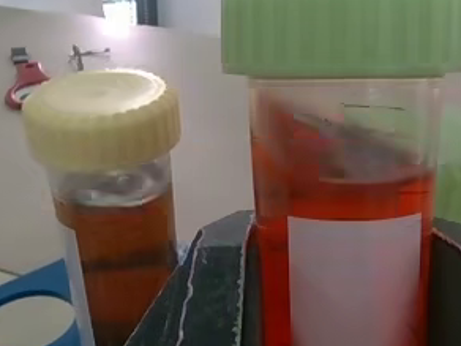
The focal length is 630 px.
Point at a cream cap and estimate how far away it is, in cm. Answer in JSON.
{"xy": [106, 120], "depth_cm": 13.1}
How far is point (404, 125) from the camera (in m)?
0.076
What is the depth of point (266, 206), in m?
0.083
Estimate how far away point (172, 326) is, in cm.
6.6
